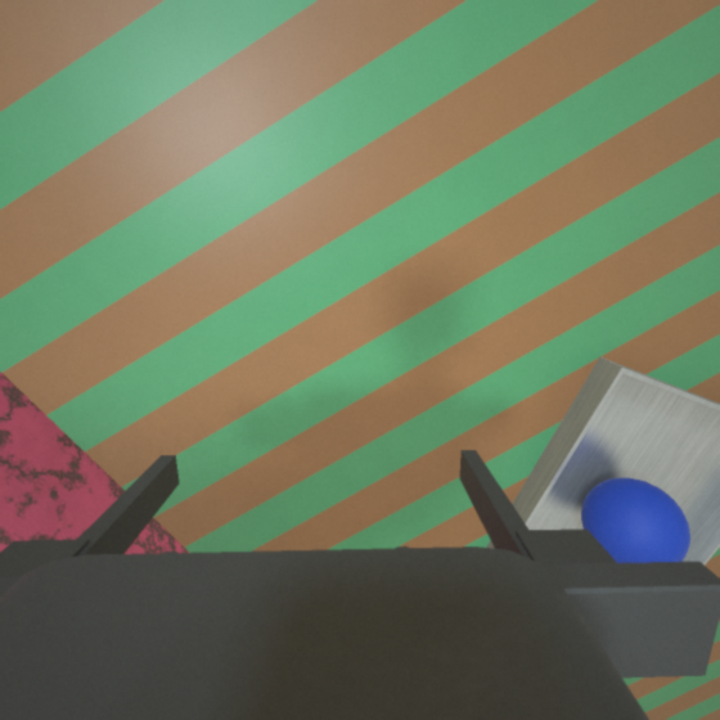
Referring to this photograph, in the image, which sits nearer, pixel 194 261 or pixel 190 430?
pixel 194 261

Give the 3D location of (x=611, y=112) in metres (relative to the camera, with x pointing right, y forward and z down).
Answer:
(0.124, 0.194, -0.122)

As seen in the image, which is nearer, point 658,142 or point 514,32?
point 514,32

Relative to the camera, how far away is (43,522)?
430mm

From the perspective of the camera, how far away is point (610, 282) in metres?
0.23

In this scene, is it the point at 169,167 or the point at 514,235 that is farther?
the point at 514,235

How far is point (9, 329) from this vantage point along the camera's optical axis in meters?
0.19

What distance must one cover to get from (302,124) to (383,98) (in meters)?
0.04

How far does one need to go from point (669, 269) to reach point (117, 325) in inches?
11.97

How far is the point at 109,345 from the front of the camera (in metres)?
0.20

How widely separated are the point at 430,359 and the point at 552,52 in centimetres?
15.6

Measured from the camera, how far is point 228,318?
20.5 centimetres

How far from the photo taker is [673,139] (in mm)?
203

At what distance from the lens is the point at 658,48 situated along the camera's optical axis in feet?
0.61

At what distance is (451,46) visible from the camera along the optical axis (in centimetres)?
17.6

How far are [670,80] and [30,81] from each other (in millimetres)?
289

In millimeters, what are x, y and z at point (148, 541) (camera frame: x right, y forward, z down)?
(-292, 546, 251)
